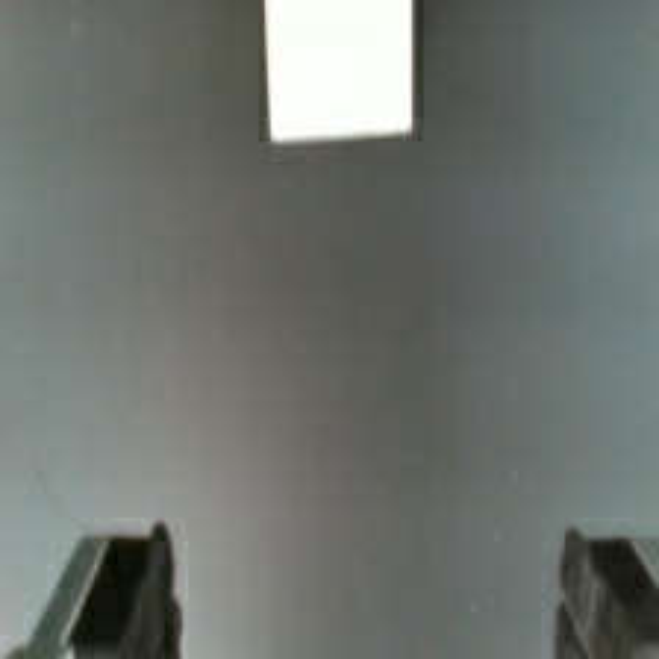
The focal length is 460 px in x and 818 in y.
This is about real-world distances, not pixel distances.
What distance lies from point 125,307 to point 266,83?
59 millimetres

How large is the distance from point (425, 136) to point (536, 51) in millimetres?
31

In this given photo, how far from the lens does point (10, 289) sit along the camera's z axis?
14.6cm

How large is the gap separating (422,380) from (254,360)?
0.05m

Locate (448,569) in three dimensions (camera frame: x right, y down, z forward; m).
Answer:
(0.036, 0.043, 0.146)

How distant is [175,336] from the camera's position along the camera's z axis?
144mm

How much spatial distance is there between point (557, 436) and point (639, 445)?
0.02 m

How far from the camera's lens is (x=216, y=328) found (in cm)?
14.2

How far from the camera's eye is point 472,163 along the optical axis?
5.12 inches

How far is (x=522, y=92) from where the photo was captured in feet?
0.41

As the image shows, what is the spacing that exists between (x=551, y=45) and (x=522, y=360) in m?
0.05

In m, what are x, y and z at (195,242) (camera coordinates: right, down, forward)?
(-0.042, -0.014, 0.140)

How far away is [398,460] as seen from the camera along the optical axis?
0.14 metres

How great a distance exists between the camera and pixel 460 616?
0.15m

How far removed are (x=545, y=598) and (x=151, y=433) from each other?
0.13 meters

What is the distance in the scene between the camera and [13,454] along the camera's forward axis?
0.15 metres

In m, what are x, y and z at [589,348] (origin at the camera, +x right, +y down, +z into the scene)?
(0.074, 0.004, 0.134)

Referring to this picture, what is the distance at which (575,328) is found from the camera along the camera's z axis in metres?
0.13

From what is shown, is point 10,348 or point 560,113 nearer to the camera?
point 560,113
